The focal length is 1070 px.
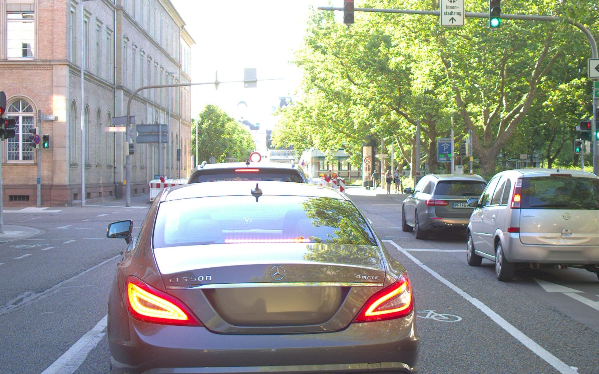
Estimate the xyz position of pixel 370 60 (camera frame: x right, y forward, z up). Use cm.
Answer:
(457, 6679, 759)

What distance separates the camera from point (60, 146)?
4427 centimetres

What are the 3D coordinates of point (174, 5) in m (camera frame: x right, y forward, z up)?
(-8.75, 75.96, 12.57)

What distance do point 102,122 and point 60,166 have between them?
20.6 feet

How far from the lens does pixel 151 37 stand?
6530 cm

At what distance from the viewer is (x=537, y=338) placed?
10.00 meters

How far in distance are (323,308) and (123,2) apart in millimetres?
51354

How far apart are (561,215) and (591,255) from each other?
67 cm

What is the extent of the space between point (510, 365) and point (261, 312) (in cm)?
346

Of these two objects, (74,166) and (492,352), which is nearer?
(492,352)

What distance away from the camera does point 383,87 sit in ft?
217

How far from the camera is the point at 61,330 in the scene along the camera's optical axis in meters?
10.4

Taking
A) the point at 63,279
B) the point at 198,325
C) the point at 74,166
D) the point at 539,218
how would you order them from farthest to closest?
1. the point at 74,166
2. the point at 63,279
3. the point at 539,218
4. the point at 198,325

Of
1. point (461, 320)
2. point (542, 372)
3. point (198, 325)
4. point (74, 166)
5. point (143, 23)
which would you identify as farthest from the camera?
point (143, 23)

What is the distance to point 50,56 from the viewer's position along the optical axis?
4428 cm

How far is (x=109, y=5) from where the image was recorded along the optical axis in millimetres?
52223

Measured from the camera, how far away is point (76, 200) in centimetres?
4430

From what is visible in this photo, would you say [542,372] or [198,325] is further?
[542,372]

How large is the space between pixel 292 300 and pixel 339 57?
68.1 meters

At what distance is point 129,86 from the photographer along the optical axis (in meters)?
56.6

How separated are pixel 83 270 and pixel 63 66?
28869 mm

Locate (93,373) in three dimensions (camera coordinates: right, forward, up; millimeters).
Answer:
(-1556, 8137, -1439)

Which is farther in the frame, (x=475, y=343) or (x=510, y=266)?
(x=510, y=266)
